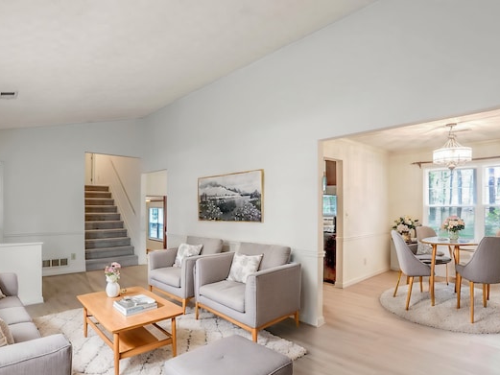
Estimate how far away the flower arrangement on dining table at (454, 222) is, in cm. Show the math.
Opposite edges: (442, 224), (464, 224)
Actual span ≈ 32.8 cm
Span in pixels = 464 - 442 = 22 px
Focal length ≈ 310 px
Depth = focal length * actual span / span in pixels = 310 * 32.8 / 22 = 462.2 cm
